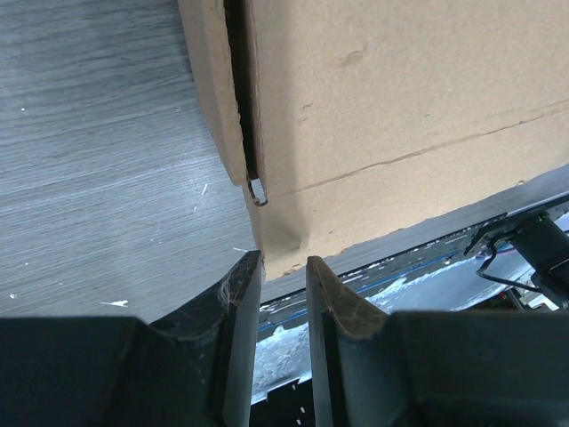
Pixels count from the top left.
Q: how much further is the surface at (493, 80) than the surface at (341, 78) from the cam
Report lengths in centimetres.
A: 2.8 cm
Q: how much further is the surface at (37, 215) than the surface at (260, 116) from the cam
Report lengths in centimetres.
A: 7.8 cm
Q: how much further is the surface at (500, 218) than the surface at (41, 223) from the cam
Report lengths in centimetres.
A: 29.7 cm
Q: Roughly how far is the surface at (500, 218) from the surface at (37, 215) in the actual scene (centimetres)?
A: 51.7 cm
